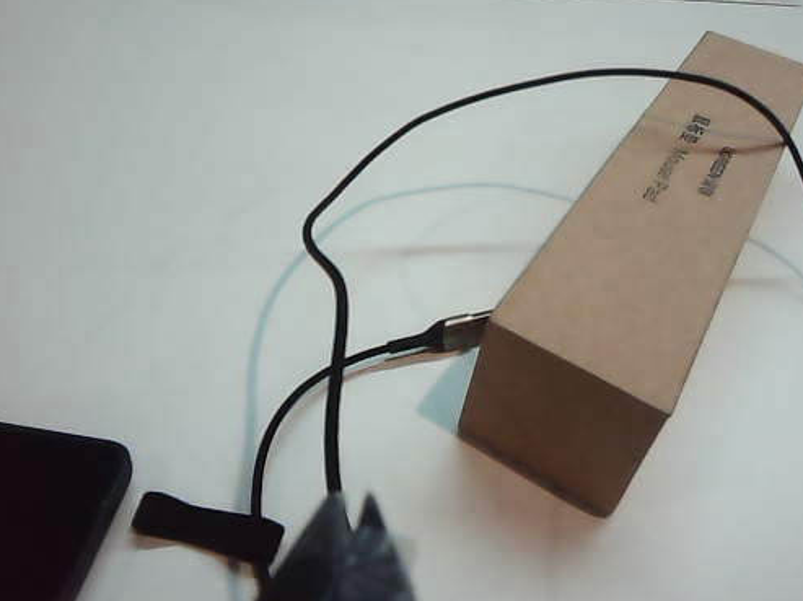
* **depth to the box:** 0.252 metres
* **the box physical width:** 0.064 metres
* **lens-to-black phone distance:** 0.243 metres
